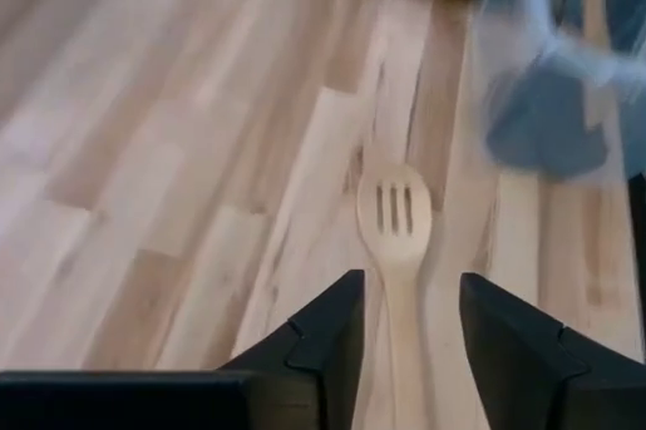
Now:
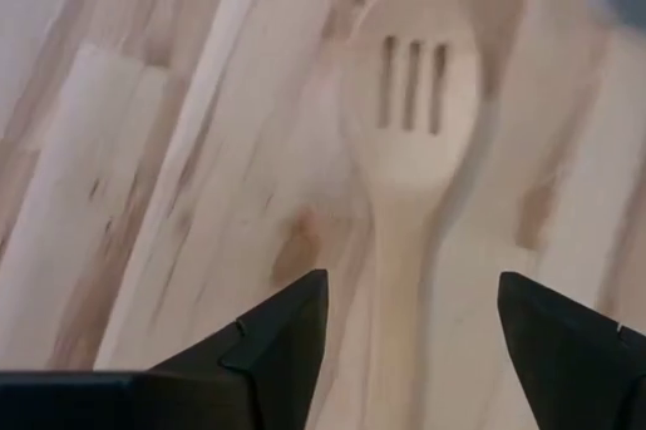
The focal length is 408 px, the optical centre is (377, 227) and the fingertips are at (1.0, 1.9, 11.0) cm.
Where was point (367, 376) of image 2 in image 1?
[393, 383]
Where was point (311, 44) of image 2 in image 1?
[337, 195]
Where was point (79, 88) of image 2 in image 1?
[219, 228]
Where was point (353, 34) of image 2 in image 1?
[359, 188]
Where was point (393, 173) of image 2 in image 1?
[390, 255]
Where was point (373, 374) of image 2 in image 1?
[396, 382]
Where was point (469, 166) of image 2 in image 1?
[433, 249]
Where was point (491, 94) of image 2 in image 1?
[439, 212]
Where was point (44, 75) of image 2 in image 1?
[202, 223]
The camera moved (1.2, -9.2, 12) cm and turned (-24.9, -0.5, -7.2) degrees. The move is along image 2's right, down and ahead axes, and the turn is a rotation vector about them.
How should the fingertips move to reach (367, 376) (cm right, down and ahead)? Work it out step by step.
Match in image 1: (393, 383)
Lens distortion: small
With the camera's turn undone = (393, 383) rotated by (24.9, 0.5, 7.2) degrees = (388, 200)
Disparity in y = 200 - 376 = -176 px
Pixels from centre = 200 - 227 = -27 px
Depth = (focal length * move down - pixels from centre * move ahead) / disparity = (408 * (-9.2) - (-27) * 12) / (-176) = (-3753.6 - (-324)) / (-176) = -3429.6 / (-176) = 19.5 cm
Right of the camera = (x - centre x) * depth / focal length = (367 - 377) * 19.5 / 408 = -0.5 cm
Down from the camera = (y - centre y) * depth / focal length = (376 - 227) * 19.5 / 408 = 7.1 cm
From the fingertips = (right, down, depth) - fingertips = (-0.5, 7.1, 19.5) - (1.0, 1.9, 11.0) = (-1.5, 5.2, 8.5) cm
Between the fingers? no
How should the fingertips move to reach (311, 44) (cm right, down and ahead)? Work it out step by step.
Match in image 1: (337, 195)
Lens distortion: small
With the camera's turn undone = (337, 195) rotated by (24.9, 0.5, 7.2) degrees = (352, -8)
Disparity in y = -8 - 44 = -52 px
Pixels from centre = -8 - 227 = -235 px
Depth = (focal length * move down - pixels from centre * move ahead) / disparity = (408 * (-9.2) - (-235) * 12) / (-52) = (-3753.6 - (-2820)) / (-52) = -933.6 / (-52) = 18.0 cm
Right of the camera = (x - centre x) * depth / focal length = (311 - 377) * 18.0 / 408 = -2.9 cm
Down from the camera = (y - centre y) * depth / focal length = (44 - 227) * 18.0 / 408 = -8.1 cm
From the fingertips = (right, down, depth) - fingertips = (-2.9, -8.1, 18.0) - (1.0, 1.9, 11.0) = (-3.9, -10.0, 7.0) cm
Between the fingers? no
